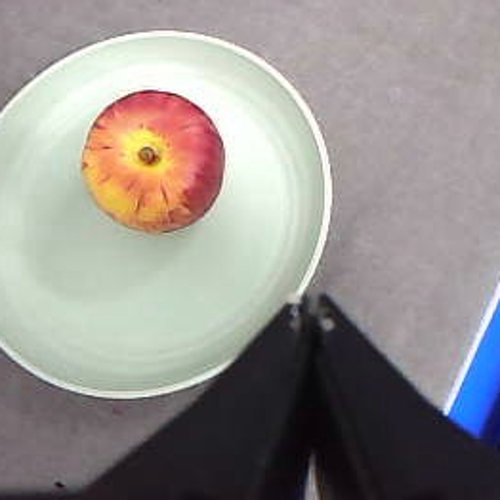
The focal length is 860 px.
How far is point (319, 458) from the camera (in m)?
0.11
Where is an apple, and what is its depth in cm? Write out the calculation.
Pixel: (153, 147)
Edge pixels: (86, 138), (220, 183)
Size in the image = √((220 - 86)² + (183 - 138)²) = 141 px
True size ≈ 7.1 cm
Depth = focal length · true size / size in the image = 860 · 7.1 / 141 = 43.3 cm
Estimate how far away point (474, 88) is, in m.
0.48
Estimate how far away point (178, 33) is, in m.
0.49
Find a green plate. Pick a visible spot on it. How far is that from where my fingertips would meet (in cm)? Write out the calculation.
Where the fingertips would meet: at (309, 325), depth ≈ 13.3 cm
Green plate: at (107, 310), depth ≈ 46.0 cm
Ahead = object depth - fingertip depth = 46.0 - 13.3 = 32.7 cm
Right of the fingertips ≈ -10.7 cm
Down from the fingertips ≈ 5.8 cm
Straight-line distance = √(ahead² + right² + down²) = √(32.7² + (-10.7)² + 5.8²) = 34.9 cm
